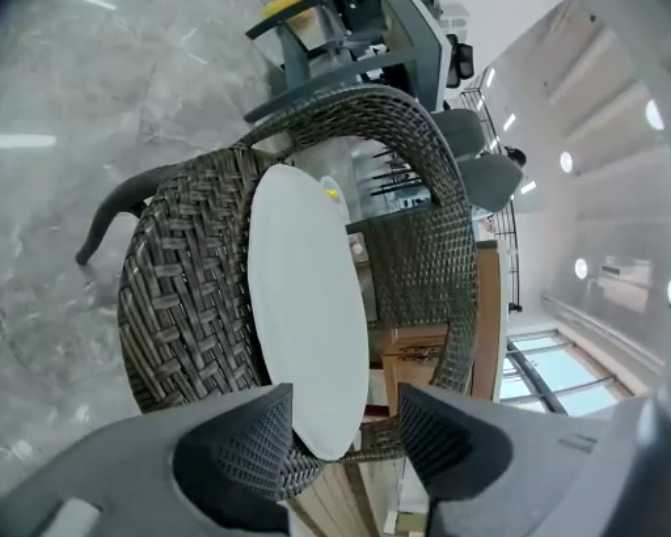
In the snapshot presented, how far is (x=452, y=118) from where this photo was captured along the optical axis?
3.455 ft

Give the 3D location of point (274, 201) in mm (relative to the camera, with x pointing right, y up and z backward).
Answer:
(-65, 72, -206)

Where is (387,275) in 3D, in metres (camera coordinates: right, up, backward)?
(0.116, -0.015, -0.436)

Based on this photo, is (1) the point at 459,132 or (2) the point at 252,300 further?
(1) the point at 459,132

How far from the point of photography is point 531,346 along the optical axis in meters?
3.409

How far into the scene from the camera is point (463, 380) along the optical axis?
33.0 cm

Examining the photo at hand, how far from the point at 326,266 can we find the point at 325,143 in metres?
0.963

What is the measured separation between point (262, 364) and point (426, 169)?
0.395 m

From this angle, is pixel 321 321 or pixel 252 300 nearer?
pixel 252 300

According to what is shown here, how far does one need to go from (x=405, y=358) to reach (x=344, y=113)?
2.026ft

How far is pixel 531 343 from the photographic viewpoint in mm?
3506

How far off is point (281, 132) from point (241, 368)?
22.2 cm

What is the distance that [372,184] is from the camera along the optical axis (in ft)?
4.374

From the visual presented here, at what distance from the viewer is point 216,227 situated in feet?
0.460

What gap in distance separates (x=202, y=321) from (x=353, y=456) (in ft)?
0.944

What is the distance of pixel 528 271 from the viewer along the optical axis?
4546 mm

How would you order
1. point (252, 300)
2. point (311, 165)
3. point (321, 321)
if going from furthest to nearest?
point (311, 165), point (321, 321), point (252, 300)

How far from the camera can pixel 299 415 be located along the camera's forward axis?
168 mm

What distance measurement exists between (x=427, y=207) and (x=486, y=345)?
0.434 metres

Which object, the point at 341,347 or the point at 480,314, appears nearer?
the point at 341,347

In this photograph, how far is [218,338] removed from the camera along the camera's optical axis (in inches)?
4.88

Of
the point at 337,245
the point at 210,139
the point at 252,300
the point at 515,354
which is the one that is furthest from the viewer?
the point at 515,354

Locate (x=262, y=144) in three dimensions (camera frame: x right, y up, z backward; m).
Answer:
(-0.328, 0.555, -0.805)
